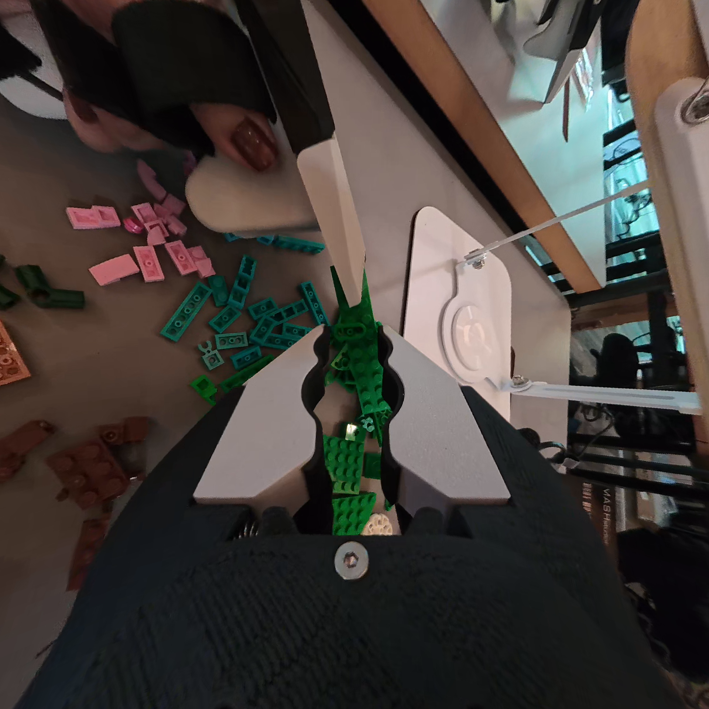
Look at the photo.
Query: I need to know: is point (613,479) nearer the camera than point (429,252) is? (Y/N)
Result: N.
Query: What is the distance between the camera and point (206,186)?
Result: 0.110 meters.
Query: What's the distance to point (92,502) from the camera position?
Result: 0.115 meters.
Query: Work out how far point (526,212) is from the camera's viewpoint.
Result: 0.357 meters.
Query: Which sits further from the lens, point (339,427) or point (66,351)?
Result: Point (339,427).
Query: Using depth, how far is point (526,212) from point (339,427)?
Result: 0.346 meters.
